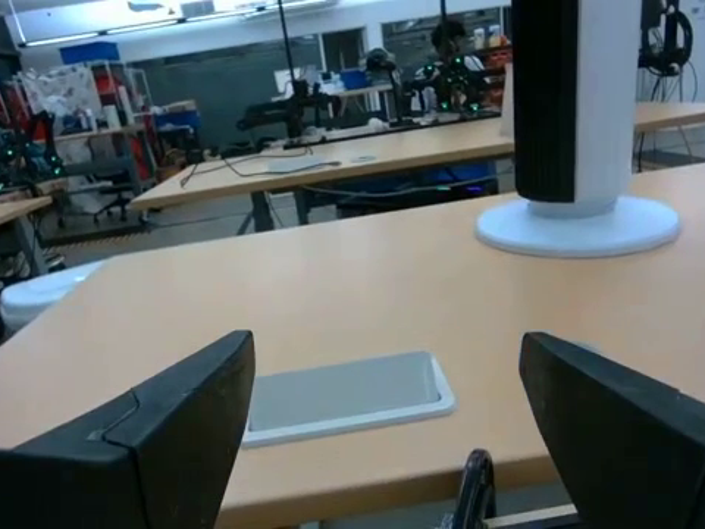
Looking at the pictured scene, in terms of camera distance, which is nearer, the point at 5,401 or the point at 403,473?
the point at 403,473

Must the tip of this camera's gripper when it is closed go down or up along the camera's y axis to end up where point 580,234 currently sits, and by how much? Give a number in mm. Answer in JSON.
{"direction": "up", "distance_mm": 62}

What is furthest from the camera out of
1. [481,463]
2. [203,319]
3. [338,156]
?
[338,156]

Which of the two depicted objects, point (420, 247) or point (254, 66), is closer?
point (420, 247)

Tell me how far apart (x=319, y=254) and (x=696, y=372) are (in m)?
0.541

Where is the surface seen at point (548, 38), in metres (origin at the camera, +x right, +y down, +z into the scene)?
(0.261, -0.300, 0.634)

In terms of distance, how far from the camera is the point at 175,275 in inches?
31.85

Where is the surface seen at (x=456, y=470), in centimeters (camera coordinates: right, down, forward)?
(7.1, 14.2, 32.6)

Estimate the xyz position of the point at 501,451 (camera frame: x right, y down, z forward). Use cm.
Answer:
(10.5, 13.1, 33.2)

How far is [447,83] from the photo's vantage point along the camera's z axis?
262.3 centimetres

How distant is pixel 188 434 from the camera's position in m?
0.070

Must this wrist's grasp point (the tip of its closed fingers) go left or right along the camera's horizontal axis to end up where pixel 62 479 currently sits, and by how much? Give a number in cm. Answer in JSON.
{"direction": "left", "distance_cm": 3.6}

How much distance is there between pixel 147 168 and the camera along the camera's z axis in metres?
4.906

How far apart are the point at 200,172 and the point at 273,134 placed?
0.963m

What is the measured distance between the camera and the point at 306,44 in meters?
4.827

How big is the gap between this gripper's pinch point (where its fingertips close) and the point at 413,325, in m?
0.420

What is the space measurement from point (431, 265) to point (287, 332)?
0.245 meters

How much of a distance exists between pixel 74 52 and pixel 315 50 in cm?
259.7

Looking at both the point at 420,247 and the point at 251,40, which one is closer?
the point at 420,247

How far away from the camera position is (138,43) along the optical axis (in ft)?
16.223

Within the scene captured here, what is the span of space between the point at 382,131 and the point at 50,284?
4.570 feet

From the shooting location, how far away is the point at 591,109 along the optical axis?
0.644 meters

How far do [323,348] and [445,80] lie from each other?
2.455 m

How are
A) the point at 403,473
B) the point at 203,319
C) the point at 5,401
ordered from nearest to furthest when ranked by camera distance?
the point at 403,473, the point at 5,401, the point at 203,319

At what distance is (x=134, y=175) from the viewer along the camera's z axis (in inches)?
187.83

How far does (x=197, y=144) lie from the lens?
5101 millimetres

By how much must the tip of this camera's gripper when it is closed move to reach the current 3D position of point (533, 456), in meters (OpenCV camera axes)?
(0.116, 0.111, 0.215)
